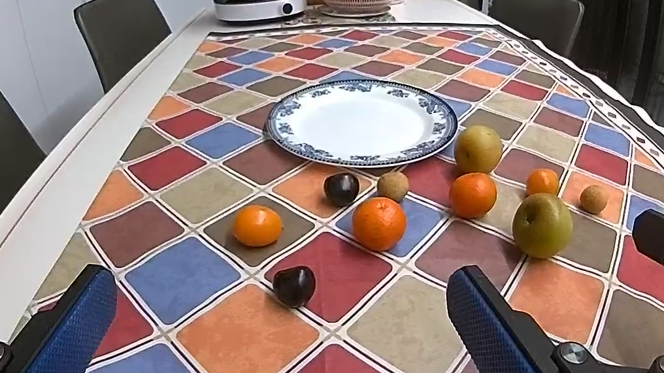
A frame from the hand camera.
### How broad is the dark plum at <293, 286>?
Measured across, the dark plum at <293, 286> comes to 2.8 cm.

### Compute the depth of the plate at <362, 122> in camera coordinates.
The plate at <362, 122> sits 46.6 cm from the camera.

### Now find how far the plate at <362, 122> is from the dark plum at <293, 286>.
Straight-line distance, the dark plum at <293, 286> to the plate at <362, 122>: 26.6 cm.

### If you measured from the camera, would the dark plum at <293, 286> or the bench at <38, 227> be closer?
Of the dark plum at <293, 286> and the bench at <38, 227>, nearest the camera position is the dark plum.

